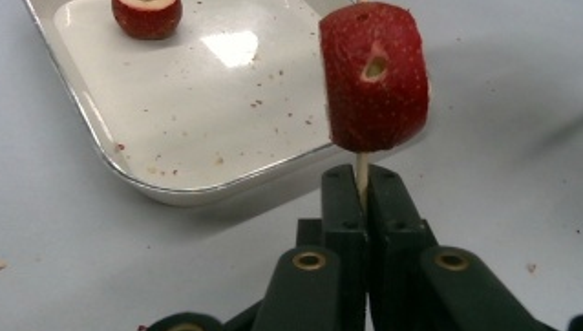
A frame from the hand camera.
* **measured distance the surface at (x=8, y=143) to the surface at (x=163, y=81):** 2.4 inches.
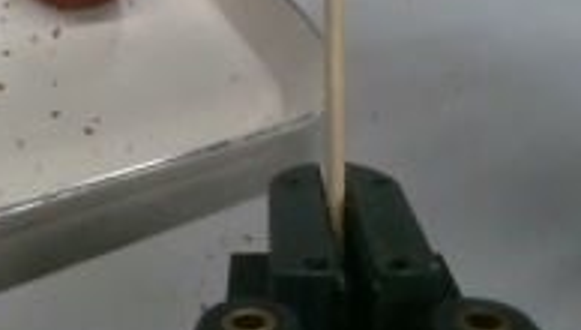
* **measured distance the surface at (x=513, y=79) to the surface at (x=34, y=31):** 6.5 inches.
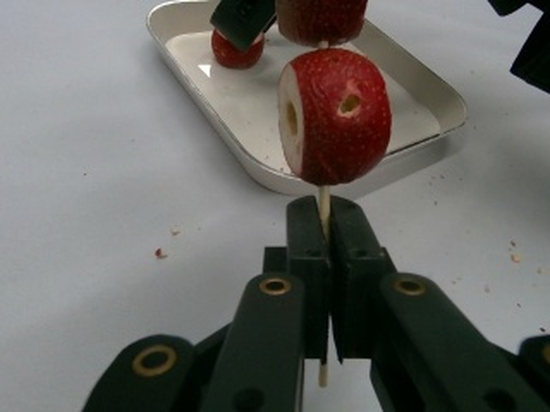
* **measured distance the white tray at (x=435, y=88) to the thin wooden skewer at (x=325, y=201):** 7.1 inches.
